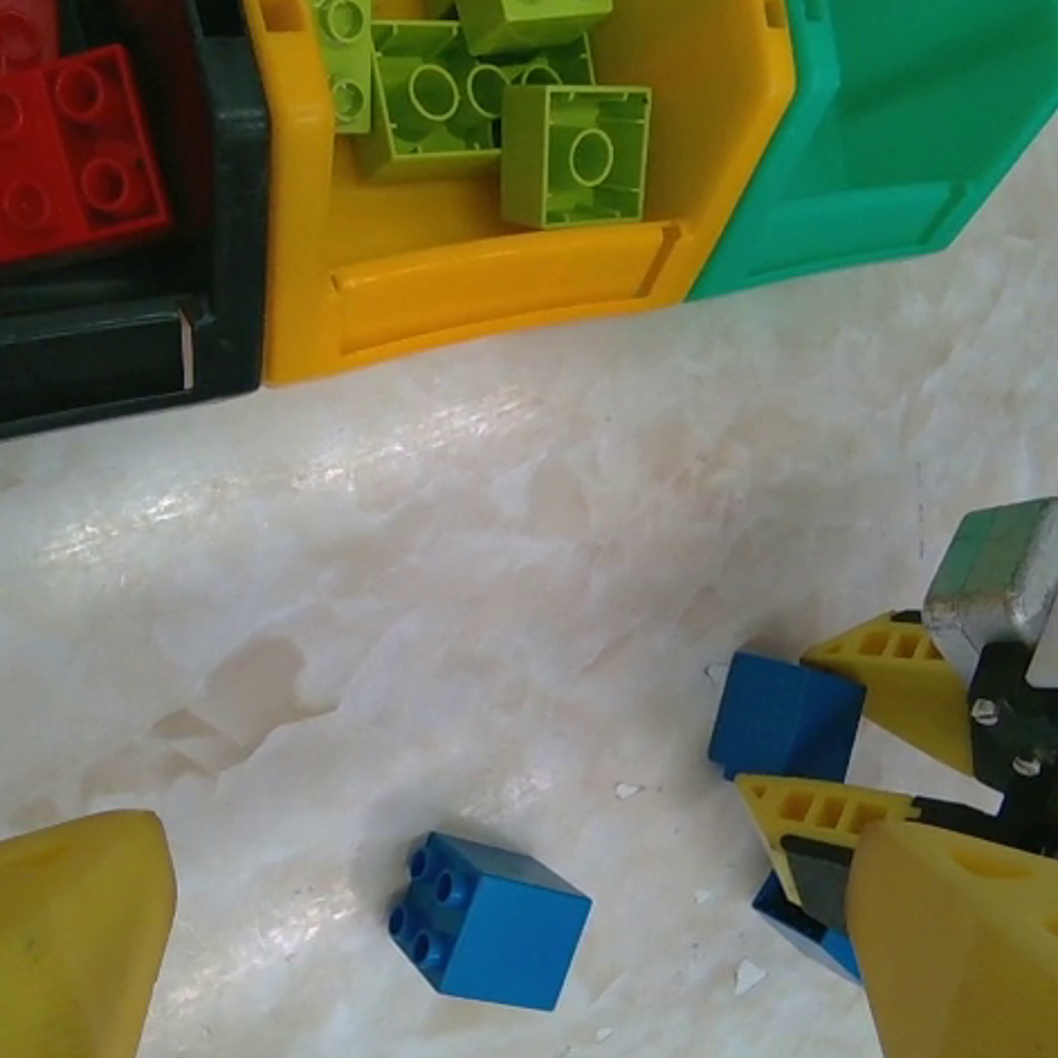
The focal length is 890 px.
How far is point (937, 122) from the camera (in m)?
0.283
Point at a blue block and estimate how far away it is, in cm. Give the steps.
Location: (486, 919)
Edges: (403, 898), (573, 955)
Apparent size = √((573 - 403)² + (955 - 898)²) = 179 px
Physical size ≈ 4.9 cm
Depth = focal length · physical size / apparent size = 890 · 4.9 / 179 = 24.4 cm
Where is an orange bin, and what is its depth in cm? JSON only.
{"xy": [387, 272], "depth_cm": 18.8}
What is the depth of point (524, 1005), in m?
0.234
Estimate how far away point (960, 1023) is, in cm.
7.3
